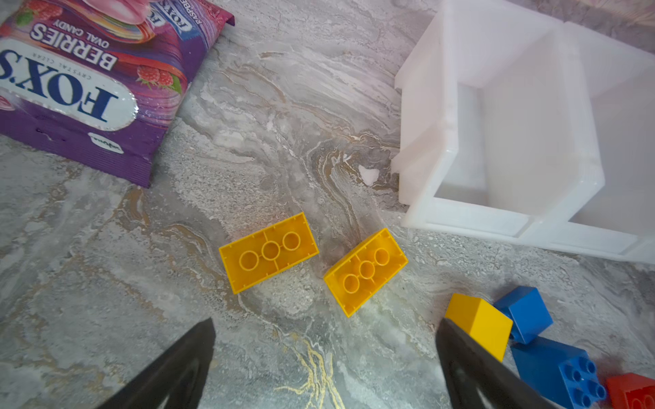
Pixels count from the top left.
If the yellow lego at (256, 257) is to end up where the yellow brick at (471, 313) is now, must it go left or right in the camera view?
A) left
B) right
=> B) right
Along the image's horizontal, which way should someone push the blue brick at (522, 304) to move it toward the yellow lego at (256, 257), left or right?
A) left
B) right
=> A) left
Does hugging the left side of the frame give less or more clearance from the purple candy bag at (101, 61) than hugging the right side?
A) more
B) less
=> B) less
Tapping the yellow brick at (471, 313) on its left edge sends it which way, toward the centre or away from the centre of the image?
A) away from the centre
B) toward the centre
=> A) away from the centre
